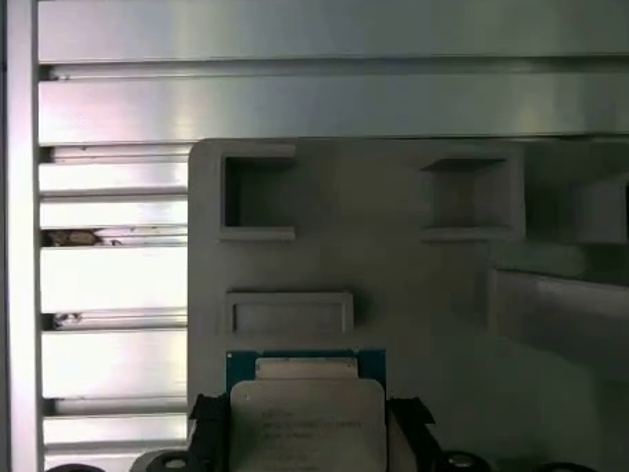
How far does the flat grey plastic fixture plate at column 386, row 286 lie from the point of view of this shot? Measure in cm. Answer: 26.1 cm
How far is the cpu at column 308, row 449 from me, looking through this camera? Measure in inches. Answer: 5.7 in
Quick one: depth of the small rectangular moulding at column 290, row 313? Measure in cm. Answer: 24.5 cm
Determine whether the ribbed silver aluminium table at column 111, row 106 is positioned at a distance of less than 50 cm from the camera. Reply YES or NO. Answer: YES
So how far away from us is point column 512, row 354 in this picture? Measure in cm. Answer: 26.8 cm
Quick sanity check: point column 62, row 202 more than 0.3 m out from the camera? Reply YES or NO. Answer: NO
